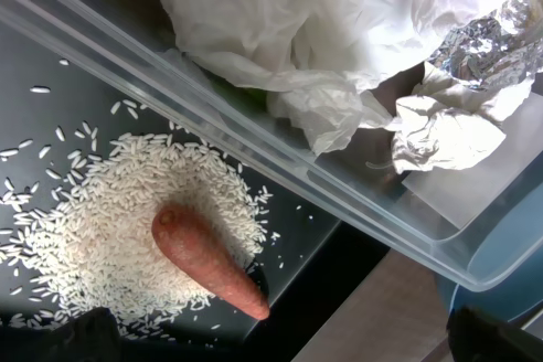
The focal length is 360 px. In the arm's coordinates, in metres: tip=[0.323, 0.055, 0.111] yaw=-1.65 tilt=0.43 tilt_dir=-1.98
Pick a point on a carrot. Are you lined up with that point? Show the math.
Carrot: at (188, 243)
Spot straight below the gripper: (188, 146)
Gap right in the picture: about -0.012 m
Gap up in the picture: about -0.039 m
Picture right, in the arm's axes = (cos(yaw), sin(yaw)) = (cos(-1.65), sin(-1.65)) = (-0.079, -0.997)
Picture up, in the arm's axes = (-sin(yaw), cos(yaw)) = (0.997, -0.079)
Move = gap right * picture right + gap up * picture up = -0.012 * (-0.079, -0.997) + (-0.039) * (0.997, -0.079) = (-0.038, 0.015) m
Goal = tip + move = (0.323, 0.055) + (-0.038, 0.015) = (0.285, 0.070) m
Length of the move = sqrt((-0.038)^2 + 0.015^2) = 0.041 m
Lined up (within 0.02 m)? 0.041 >= 0.02, so no
